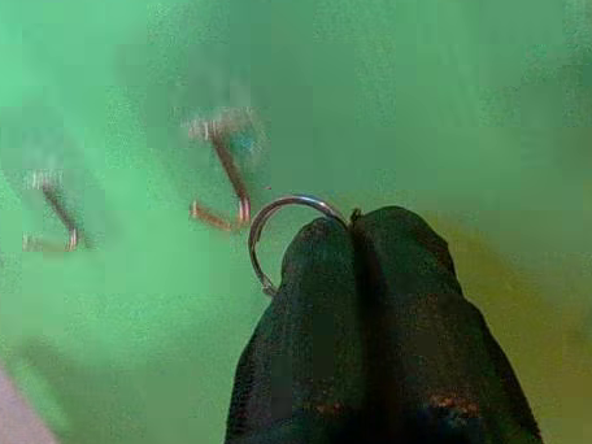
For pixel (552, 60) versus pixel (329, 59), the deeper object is pixel (329, 59).
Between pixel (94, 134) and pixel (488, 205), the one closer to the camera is pixel (488, 205).
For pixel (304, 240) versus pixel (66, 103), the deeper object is pixel (66, 103).
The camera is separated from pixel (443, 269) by 8.3 centimeters.
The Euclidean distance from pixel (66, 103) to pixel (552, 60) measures 12.8 centimeters.
